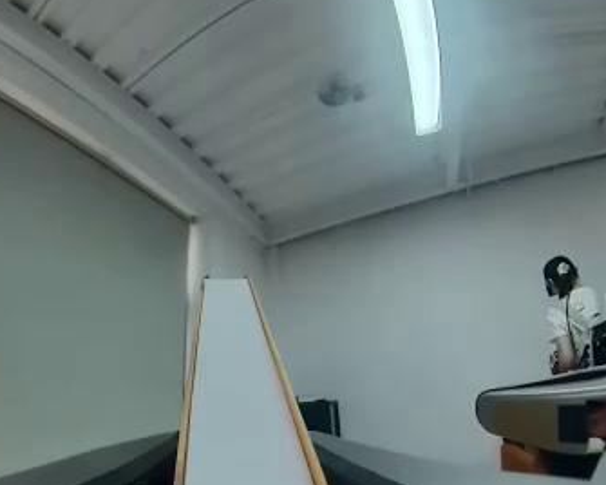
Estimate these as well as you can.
Query: Is the surface at 433,140 farther from the camera than the surface at 277,288? Yes or no?
Result: No
Query: What is the Euclidean distance between the surface at 433,140 and the surface at 277,288, in m? Round it.
Result: 2.0
Query: Could you check if the surface at 375,163 is closer to the camera than 2 m? Yes or no?
Result: No
